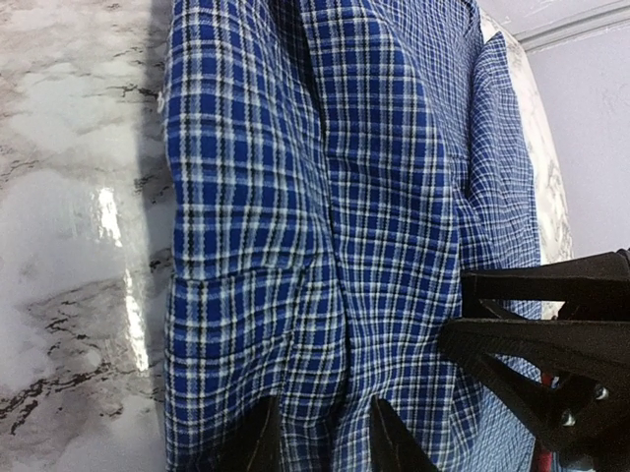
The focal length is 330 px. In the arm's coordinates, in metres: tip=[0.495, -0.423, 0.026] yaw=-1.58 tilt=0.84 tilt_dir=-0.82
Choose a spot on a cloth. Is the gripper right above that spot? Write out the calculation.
Cloth: at (350, 166)
Going straight down, the gripper lands at: (318, 412)
Offset right in the image: about 0.010 m
Offset up in the image: about 0.079 m
Image right, in the arm's axes = (cos(yaw), sin(yaw)) = (cos(-1.58), sin(-1.58)) = (-0.009, -1.000)
Image up, in the arm's axes = (-sin(yaw), cos(yaw)) = (1.000, -0.009)
Move = offset right * image right + offset up * image up = 0.010 * (-0.009, -1.000) + 0.079 * (1.000, -0.009) = (0.079, -0.011) m
New position = tip + move = (0.495, -0.423) + (0.079, -0.011) = (0.574, -0.434) m
Distance to move = sqrt(0.079^2 + (-0.011)^2) = 0.080 m
Lined up (within 0.02 m)? 0.080 >= 0.02, so no
